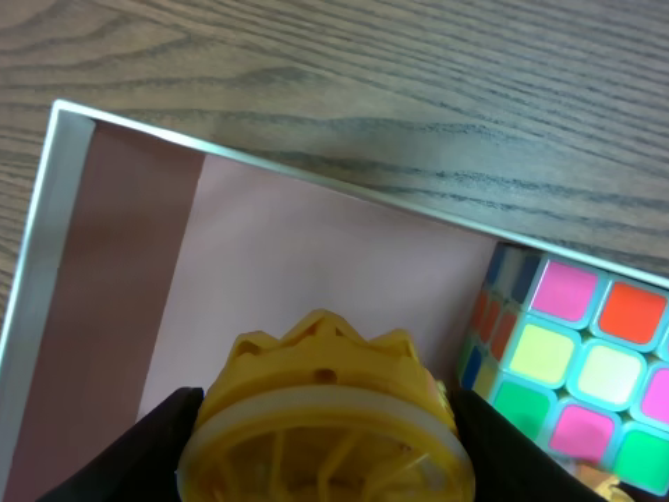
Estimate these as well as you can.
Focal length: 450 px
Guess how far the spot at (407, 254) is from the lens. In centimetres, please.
Somewhere near 19.1 centimetres.
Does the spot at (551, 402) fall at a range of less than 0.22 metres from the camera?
Yes
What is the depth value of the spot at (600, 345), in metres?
Looks like 0.131 metres.
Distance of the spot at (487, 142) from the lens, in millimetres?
Its depth is about 184 millimetres.
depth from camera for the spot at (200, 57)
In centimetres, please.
Roughly 19.5 centimetres.
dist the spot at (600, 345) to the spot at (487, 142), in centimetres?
Around 9.0 centimetres.
